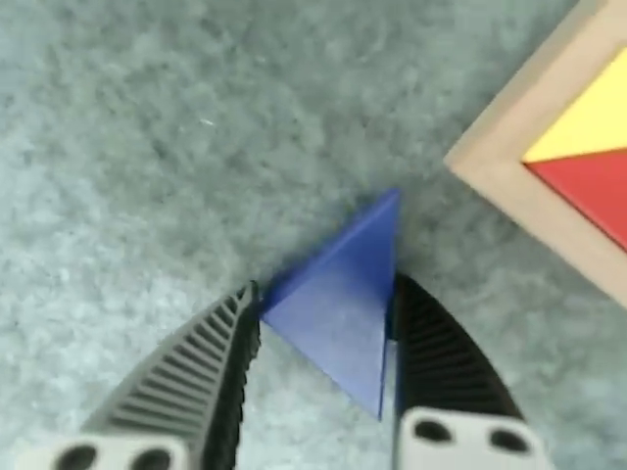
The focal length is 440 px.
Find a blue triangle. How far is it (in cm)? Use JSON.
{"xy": [337, 293], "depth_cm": 10.4}
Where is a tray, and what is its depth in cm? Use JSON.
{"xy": [509, 148], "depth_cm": 9.2}
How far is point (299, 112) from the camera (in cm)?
9.4
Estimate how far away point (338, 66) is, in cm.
9.1
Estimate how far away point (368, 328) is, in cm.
10.8
